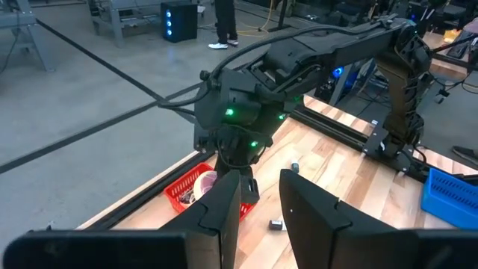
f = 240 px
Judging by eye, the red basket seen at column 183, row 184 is 0.51 m from the camera.
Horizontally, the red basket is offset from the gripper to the left.
